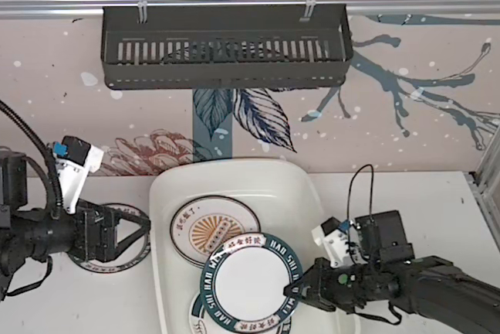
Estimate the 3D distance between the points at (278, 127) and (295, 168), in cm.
10.9
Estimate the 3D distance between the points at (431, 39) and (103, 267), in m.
0.744
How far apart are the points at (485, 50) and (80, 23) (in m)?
0.747
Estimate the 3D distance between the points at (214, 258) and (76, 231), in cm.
36.0
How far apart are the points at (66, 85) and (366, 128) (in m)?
0.629
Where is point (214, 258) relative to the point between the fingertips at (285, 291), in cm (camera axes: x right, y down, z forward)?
-11.7, -5.2, 5.4
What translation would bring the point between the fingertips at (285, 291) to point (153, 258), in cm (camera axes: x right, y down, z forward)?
-22.5, -5.2, 4.9
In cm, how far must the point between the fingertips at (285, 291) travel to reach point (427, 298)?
29.5
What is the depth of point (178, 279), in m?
1.058
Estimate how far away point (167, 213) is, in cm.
114.9
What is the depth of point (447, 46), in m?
1.038
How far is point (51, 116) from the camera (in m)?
1.148
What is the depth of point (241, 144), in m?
1.217
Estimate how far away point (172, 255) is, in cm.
109.5
